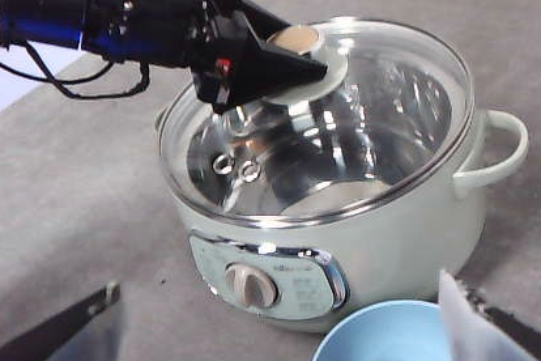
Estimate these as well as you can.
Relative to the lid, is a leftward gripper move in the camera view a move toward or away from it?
away from
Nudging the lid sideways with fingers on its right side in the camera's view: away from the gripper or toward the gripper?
toward the gripper
